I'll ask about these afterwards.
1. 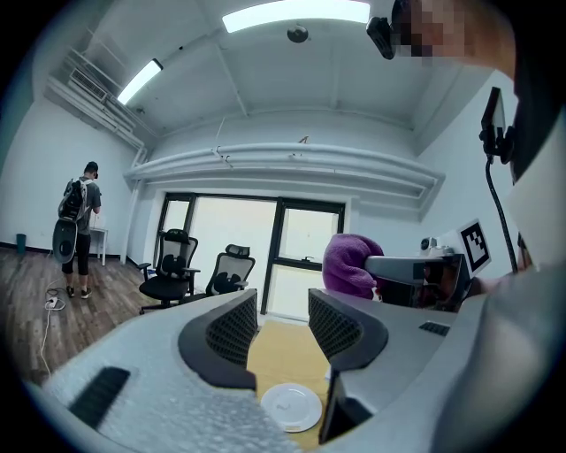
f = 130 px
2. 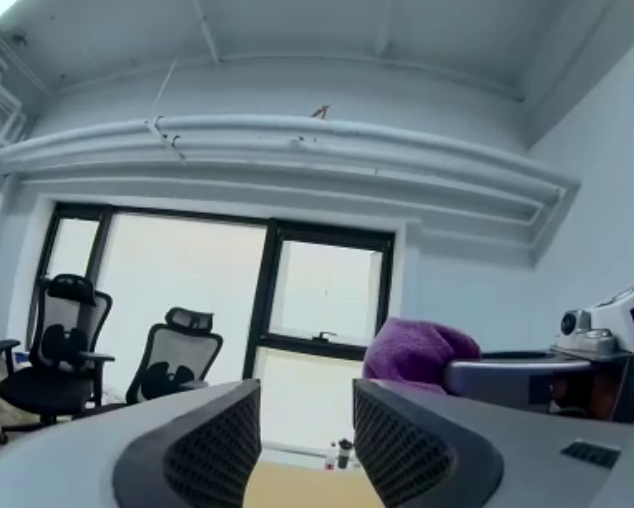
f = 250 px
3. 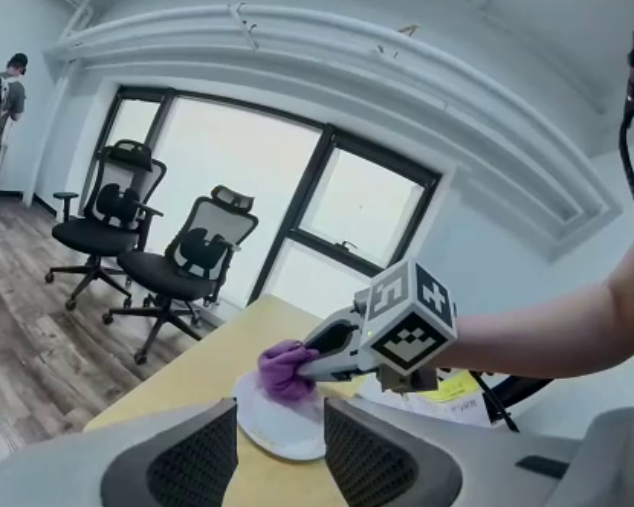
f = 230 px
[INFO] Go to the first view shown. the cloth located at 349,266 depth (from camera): 0.14 m.
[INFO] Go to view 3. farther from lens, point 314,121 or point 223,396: Point 314,121.
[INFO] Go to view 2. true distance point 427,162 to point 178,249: 1.94 m.
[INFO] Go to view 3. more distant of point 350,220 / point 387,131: Point 350,220.
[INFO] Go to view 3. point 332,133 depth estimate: 1.77 m.
